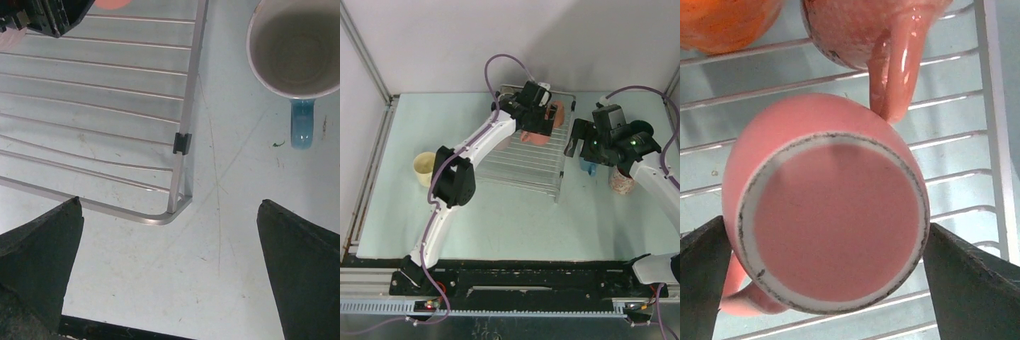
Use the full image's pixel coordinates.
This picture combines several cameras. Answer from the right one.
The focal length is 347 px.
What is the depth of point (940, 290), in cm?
12.4
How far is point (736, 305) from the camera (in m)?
0.15
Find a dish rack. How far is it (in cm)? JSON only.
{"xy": [989, 116], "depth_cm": 19.2}
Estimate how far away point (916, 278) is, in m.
0.27
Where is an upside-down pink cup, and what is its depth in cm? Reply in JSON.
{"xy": [832, 220], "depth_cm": 12.0}
